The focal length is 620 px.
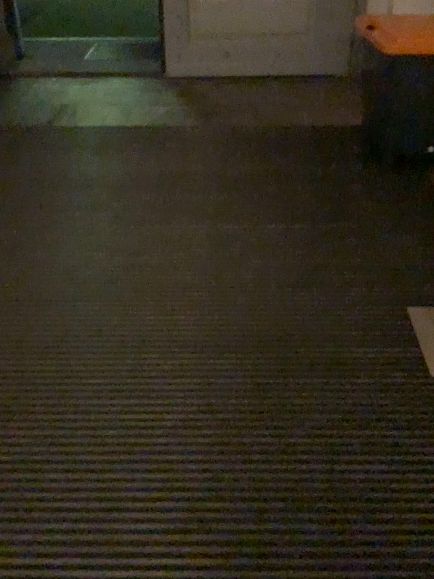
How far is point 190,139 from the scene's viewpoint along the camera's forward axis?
4.01 meters

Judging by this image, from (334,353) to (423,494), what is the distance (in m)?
0.62

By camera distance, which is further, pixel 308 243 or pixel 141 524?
pixel 308 243

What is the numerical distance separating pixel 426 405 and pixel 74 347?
1201 millimetres

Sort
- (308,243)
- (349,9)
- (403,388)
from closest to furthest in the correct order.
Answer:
1. (403,388)
2. (308,243)
3. (349,9)

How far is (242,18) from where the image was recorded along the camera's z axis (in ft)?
15.9

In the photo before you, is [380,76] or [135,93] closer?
[380,76]

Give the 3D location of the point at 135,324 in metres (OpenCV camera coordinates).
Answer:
(-0.31, 0.13, 2.32)

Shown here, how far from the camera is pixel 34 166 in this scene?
3.68m

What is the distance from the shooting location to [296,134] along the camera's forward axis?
4.09 m

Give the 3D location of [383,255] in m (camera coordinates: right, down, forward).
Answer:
(0.74, -0.15, 2.75)

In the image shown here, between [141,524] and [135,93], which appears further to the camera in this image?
[135,93]

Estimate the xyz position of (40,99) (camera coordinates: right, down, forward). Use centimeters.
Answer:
(-138, -149, 483)

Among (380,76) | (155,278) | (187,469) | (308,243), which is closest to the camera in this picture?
(187,469)

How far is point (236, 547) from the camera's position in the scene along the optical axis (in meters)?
1.53

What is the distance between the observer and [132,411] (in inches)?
76.1

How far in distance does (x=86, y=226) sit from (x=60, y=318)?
2.53 feet

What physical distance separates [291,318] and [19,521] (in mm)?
1188

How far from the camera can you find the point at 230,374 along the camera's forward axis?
2083 mm

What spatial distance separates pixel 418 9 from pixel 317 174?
5.15 ft

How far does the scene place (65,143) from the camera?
158 inches

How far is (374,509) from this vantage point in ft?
5.31

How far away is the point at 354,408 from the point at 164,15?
4.01m
